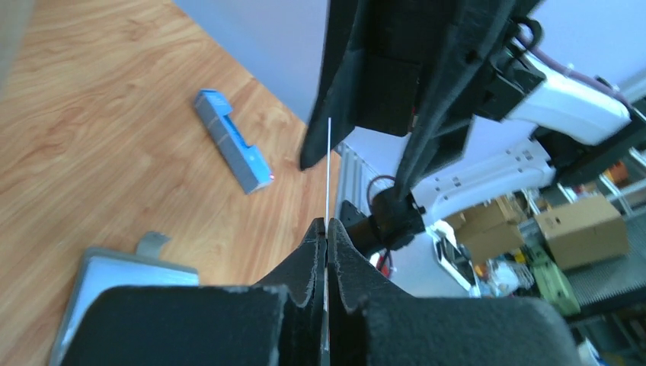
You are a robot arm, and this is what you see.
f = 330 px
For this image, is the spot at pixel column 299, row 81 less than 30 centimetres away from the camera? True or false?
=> False.
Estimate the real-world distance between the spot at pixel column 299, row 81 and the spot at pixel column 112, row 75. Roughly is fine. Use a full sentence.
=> In the real scene, the spot at pixel column 299, row 81 and the spot at pixel column 112, row 75 are separated by 39 centimetres, point to point.
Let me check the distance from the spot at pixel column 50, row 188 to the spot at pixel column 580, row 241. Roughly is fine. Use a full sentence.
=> From the spot at pixel column 50, row 188 to the spot at pixel column 580, row 241 it is 335 centimetres.
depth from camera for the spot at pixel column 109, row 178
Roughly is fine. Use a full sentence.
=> From the lens, the spot at pixel column 109, row 178 is about 33 centimetres away.
